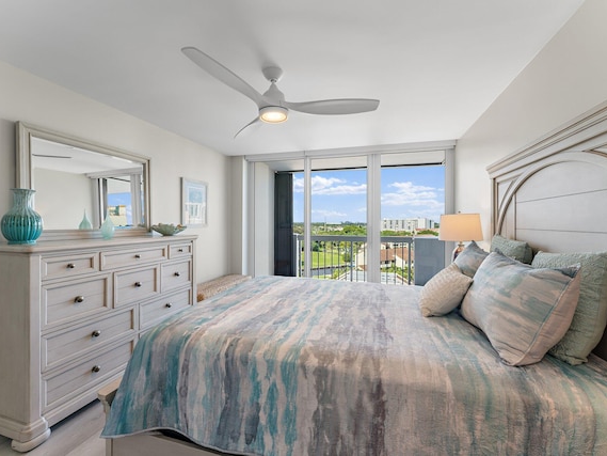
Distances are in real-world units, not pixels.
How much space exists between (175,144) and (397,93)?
2.61 meters

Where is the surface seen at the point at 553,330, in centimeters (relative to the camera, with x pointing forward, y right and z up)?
(105, 98, -40)

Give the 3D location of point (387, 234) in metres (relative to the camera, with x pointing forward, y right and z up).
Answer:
(4.11, 1.29, -0.10)

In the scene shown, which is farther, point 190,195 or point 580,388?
point 190,195

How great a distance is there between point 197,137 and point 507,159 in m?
3.33

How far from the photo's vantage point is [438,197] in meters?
3.89

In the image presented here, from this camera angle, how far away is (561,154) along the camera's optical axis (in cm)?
149

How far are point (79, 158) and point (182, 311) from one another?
5.68ft

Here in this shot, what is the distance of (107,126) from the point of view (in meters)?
2.52

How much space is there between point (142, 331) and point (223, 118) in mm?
2184

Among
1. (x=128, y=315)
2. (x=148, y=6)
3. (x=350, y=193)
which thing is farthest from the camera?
(x=350, y=193)

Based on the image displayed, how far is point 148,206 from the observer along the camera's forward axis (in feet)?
9.56

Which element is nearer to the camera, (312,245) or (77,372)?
(77,372)

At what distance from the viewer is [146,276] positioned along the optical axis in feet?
7.86

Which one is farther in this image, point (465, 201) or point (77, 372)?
point (465, 201)

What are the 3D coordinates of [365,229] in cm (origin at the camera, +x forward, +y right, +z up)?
(417, 96, -2)

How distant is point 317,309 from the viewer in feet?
5.61

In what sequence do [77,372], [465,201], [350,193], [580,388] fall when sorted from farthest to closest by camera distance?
[350,193]
[465,201]
[77,372]
[580,388]

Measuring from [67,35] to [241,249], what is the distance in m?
3.25

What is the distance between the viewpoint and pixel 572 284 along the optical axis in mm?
1050

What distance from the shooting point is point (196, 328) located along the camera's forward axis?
4.46 feet

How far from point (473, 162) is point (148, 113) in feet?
11.5

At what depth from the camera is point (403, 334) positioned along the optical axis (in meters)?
1.33
